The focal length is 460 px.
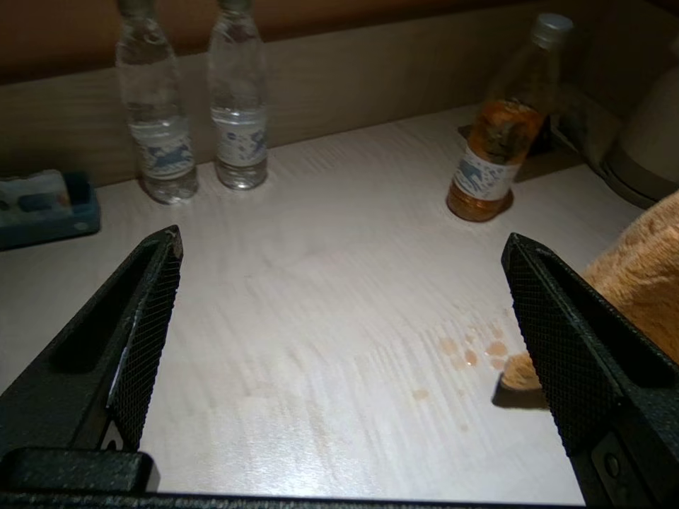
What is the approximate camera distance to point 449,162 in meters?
0.66

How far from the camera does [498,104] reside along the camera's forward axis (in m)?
0.48

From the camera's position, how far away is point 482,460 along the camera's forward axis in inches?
15.80

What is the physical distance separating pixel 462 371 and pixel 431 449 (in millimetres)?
86

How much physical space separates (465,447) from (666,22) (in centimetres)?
65.1

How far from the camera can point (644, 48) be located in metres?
0.71

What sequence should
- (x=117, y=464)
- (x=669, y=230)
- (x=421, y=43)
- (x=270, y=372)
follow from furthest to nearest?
(x=421, y=43) → (x=270, y=372) → (x=669, y=230) → (x=117, y=464)

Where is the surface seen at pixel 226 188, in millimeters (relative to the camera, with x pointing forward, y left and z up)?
(590, 148, 86)

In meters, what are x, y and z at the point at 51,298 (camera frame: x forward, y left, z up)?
(0.456, 0.301, -0.046)

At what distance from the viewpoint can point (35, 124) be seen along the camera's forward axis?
18.66 inches

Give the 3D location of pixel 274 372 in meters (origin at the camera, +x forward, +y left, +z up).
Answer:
(0.431, 0.062, -0.112)

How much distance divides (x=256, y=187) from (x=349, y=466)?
35.8 centimetres

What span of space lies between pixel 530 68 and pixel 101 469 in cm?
49.7

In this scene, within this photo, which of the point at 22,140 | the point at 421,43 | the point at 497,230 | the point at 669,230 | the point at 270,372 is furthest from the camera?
the point at 421,43

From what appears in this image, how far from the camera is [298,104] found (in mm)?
616

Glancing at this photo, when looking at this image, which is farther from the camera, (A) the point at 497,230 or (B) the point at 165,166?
(A) the point at 497,230

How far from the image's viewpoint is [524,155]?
0.52m

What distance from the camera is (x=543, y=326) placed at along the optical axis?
0.11 m

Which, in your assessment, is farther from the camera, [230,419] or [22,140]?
[22,140]

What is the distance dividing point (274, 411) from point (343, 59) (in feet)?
1.45

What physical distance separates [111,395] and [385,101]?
66.7cm

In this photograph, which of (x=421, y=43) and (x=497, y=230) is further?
(x=421, y=43)

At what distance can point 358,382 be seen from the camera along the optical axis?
0.43 meters
